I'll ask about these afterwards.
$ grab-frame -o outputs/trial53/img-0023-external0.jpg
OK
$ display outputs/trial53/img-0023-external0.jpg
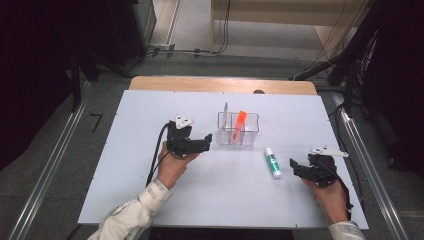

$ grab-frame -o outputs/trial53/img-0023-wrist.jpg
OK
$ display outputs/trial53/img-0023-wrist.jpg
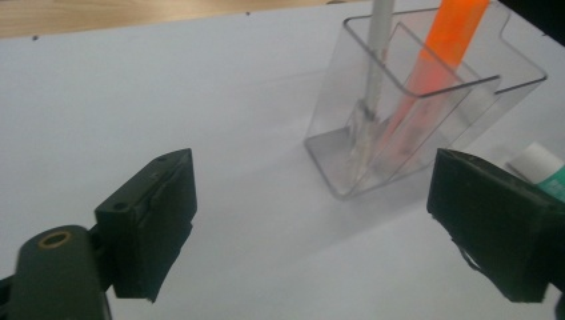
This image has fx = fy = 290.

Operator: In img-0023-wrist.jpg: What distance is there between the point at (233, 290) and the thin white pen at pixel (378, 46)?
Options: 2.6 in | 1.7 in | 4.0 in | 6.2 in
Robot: 6.2 in
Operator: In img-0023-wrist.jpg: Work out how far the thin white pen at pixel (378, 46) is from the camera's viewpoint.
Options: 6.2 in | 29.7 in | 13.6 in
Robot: 6.2 in
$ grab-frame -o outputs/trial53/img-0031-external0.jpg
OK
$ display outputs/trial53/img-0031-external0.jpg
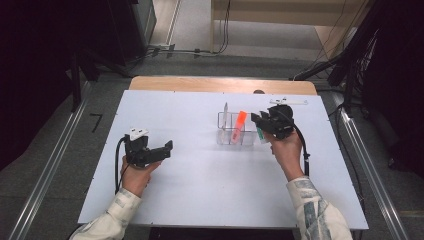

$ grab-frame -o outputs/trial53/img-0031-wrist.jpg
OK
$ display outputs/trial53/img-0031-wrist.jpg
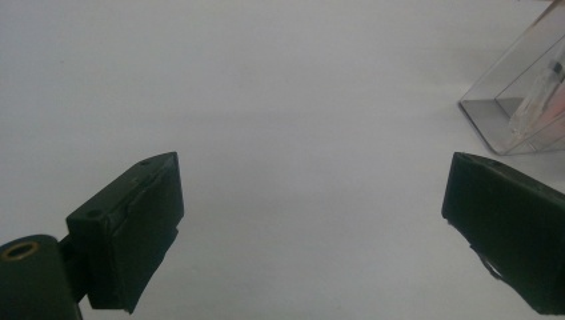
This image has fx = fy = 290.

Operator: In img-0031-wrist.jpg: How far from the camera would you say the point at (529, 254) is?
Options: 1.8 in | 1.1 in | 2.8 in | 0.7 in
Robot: 2.8 in
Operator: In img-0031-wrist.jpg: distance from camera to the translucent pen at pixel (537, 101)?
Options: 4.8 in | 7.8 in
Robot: 7.8 in
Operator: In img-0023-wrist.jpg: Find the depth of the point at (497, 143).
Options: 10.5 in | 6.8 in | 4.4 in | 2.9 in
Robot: 10.5 in
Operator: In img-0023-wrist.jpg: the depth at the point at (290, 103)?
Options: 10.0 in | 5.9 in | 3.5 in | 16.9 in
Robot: 10.0 in
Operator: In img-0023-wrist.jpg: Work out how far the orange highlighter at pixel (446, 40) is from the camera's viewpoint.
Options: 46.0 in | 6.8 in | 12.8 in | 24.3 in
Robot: 6.8 in
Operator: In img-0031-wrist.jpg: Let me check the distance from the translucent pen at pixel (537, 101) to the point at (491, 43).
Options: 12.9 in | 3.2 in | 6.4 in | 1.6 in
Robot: 6.4 in
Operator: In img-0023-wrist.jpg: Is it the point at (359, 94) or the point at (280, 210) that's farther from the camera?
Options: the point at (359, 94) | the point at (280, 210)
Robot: the point at (280, 210)
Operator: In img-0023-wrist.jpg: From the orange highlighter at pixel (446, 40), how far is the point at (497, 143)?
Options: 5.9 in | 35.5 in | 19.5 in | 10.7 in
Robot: 5.9 in
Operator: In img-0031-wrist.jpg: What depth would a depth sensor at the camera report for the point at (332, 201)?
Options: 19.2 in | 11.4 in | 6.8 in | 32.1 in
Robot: 6.8 in
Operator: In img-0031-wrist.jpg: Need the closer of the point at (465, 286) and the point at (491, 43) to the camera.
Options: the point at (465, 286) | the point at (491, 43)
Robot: the point at (465, 286)
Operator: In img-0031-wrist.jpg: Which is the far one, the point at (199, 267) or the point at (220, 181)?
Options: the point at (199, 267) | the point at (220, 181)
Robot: the point at (220, 181)
